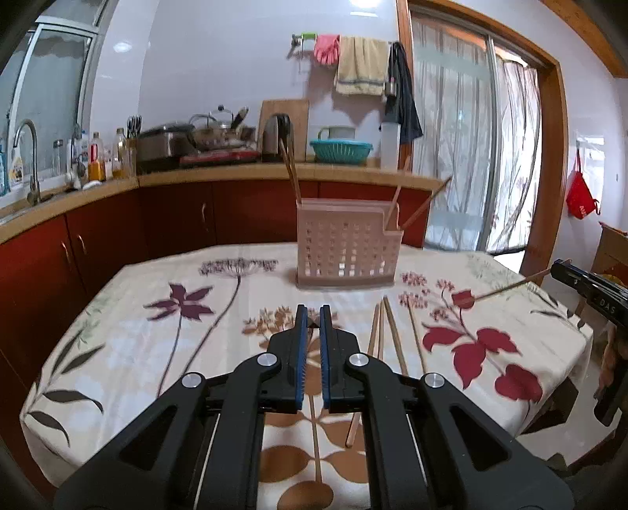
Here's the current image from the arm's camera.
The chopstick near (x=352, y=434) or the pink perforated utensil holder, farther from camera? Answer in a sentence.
The pink perforated utensil holder, it's more distant.
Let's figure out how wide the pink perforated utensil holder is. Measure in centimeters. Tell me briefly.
Best guess: 17.9 centimeters.
